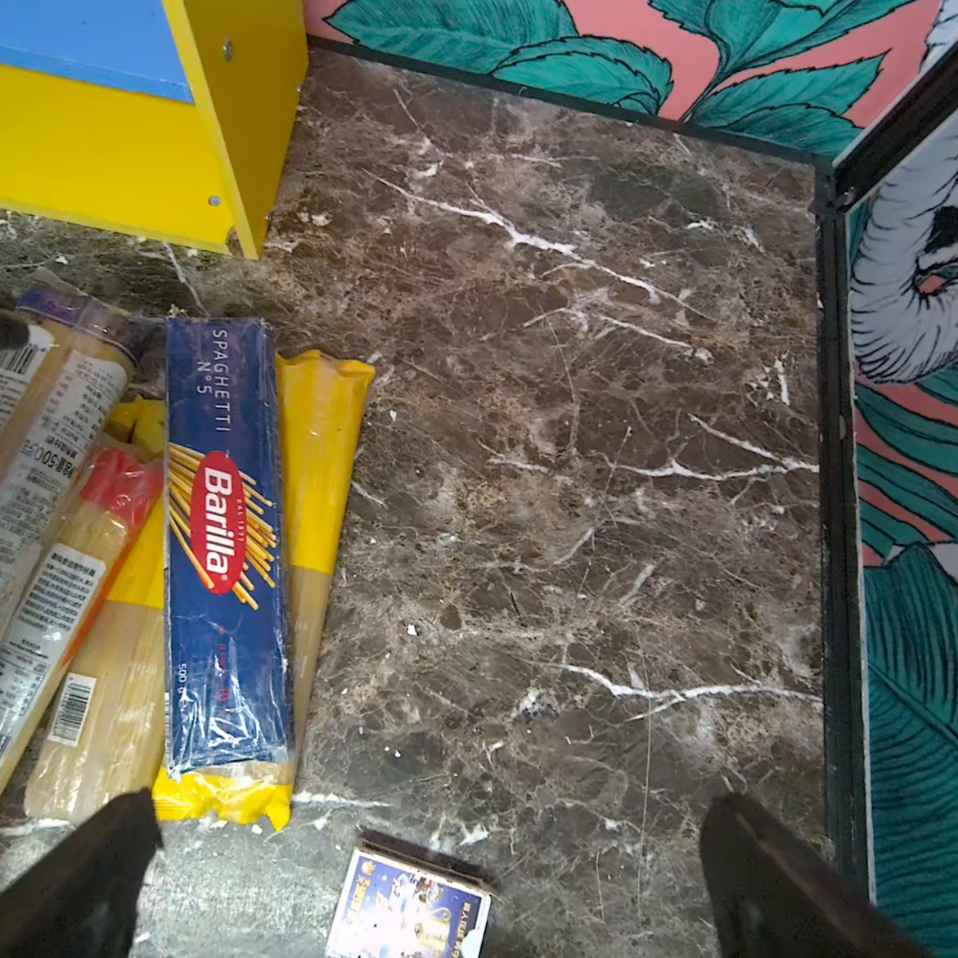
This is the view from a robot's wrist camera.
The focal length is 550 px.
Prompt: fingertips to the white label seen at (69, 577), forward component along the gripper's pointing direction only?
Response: 22.5 cm.

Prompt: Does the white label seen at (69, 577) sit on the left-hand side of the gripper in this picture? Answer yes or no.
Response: Yes.

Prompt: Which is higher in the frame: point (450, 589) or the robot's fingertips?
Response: Point (450, 589).

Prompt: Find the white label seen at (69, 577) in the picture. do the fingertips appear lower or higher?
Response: Lower.

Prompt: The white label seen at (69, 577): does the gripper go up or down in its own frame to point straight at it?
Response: Down.

